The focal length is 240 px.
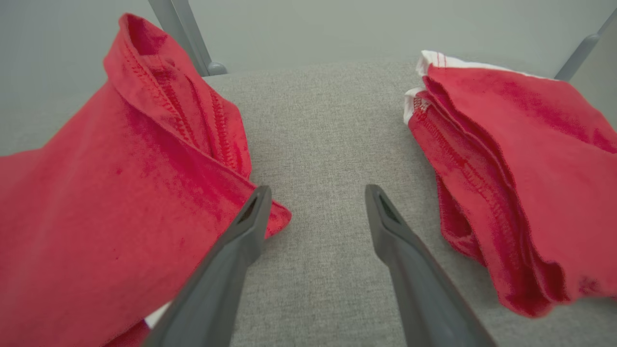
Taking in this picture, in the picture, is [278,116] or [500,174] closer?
[500,174]

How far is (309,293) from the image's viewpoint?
128mm

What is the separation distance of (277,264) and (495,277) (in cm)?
10.8

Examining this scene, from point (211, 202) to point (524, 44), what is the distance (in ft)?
2.642

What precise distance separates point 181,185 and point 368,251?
4.48 inches

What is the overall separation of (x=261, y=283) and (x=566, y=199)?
0.162 m

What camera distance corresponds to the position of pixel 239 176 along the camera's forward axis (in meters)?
0.130

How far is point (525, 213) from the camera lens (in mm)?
96

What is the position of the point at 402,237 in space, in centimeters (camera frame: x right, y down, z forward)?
(3.0, 2.1, 7.6)

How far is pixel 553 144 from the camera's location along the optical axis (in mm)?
144

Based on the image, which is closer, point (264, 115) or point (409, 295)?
point (409, 295)

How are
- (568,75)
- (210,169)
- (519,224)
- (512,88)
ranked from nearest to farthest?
1. (519,224)
2. (210,169)
3. (512,88)
4. (568,75)

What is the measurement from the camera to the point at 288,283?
0.131m

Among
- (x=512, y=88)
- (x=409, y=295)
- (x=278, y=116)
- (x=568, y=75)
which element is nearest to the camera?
(x=409, y=295)

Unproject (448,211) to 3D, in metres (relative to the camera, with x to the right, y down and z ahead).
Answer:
(0.084, 0.024, 0.141)

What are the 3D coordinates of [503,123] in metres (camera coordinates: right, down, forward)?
(0.112, -0.028, 0.133)

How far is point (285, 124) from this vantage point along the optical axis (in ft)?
0.691

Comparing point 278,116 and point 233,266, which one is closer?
point 233,266

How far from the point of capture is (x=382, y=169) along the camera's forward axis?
0.175 m

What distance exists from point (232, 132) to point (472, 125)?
13.8cm

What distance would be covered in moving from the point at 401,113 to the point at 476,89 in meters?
0.064

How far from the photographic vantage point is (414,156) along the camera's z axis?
18.1 centimetres

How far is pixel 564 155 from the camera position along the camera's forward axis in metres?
0.138
